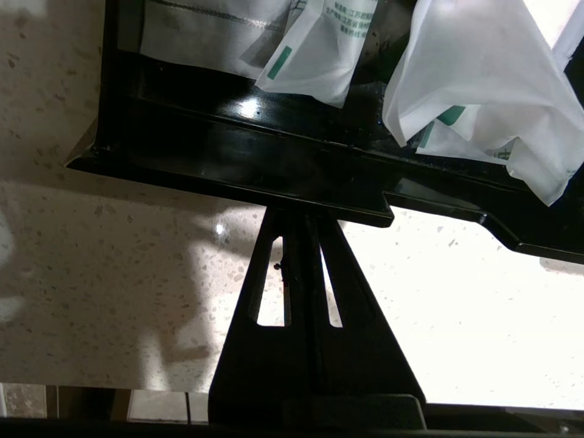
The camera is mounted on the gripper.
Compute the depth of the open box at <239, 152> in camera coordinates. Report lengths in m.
0.120 meters
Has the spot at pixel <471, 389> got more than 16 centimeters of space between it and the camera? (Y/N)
Y
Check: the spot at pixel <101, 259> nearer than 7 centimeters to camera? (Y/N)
N
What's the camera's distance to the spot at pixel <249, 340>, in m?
0.081 meters
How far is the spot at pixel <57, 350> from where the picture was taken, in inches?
7.7 inches
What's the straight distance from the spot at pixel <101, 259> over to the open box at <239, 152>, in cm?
9.2 centimeters
